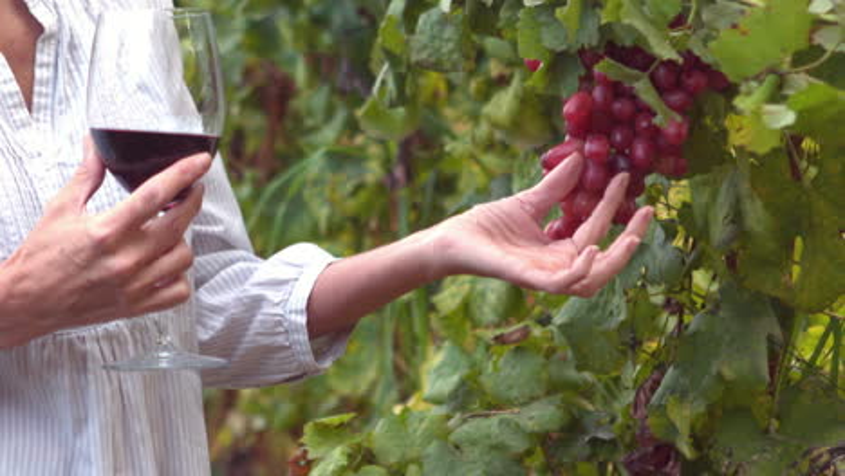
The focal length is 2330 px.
Please report the distance between the lens and the green grape leaf at (717,356).
1.54 m.

Depth reading at the wine glass?
1.46 m.

Order pixel (271,276) and pixel (771,69) by distance to the camera: which is closest?
Pixel (771,69).

Next, the distance between the wine glass at (156,114) and the green grape leaf at (717,356).
0.40 m.

Estimate the camera's range to the bunch of red grapes.
1.43 m.

depth from camera for pixel (607,177)
1.44 m.

If you stretched a string from pixel (271,276) straight to the bunch of red grapes at (625,130), how long would it be?
0.35 m.

